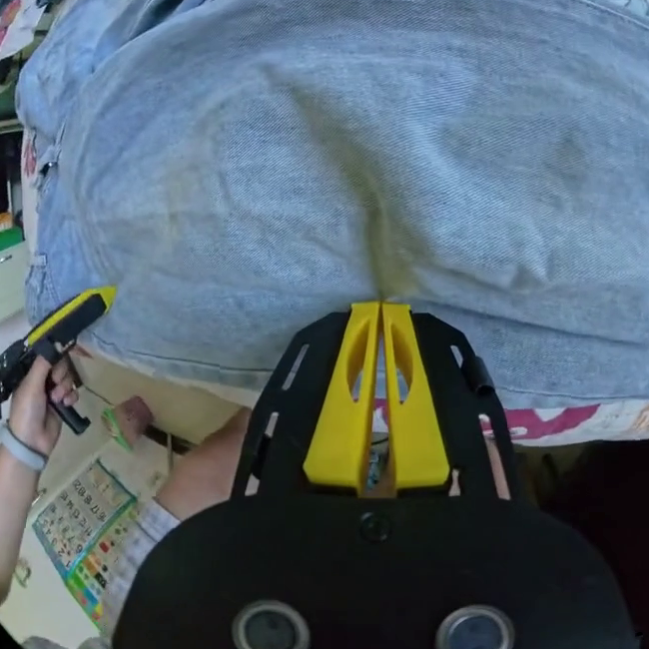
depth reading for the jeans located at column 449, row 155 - 101 mm.
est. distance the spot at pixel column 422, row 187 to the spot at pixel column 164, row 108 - 201 mm.
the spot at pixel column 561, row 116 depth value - 73 mm.
